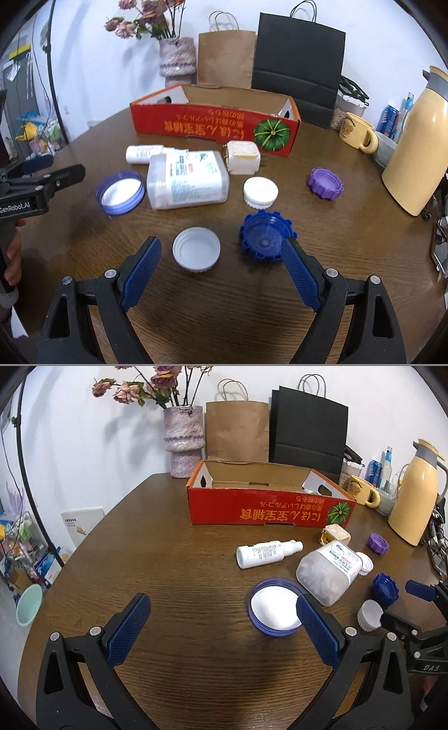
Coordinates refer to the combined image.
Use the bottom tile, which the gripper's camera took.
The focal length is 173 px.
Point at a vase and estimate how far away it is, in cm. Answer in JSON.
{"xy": [183, 441], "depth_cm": 43.2}
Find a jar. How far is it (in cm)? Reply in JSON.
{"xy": [327, 573], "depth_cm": 16.2}
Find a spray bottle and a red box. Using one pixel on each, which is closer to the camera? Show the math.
Spray bottle: at (266, 552), depth ≈ 21.0 cm
Red box: at (268, 506), depth ≈ 27.4 cm
Depths: 21.0 < 27.4
Answer: spray bottle
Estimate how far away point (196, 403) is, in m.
0.446
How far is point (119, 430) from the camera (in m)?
0.487
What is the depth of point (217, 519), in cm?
29.4
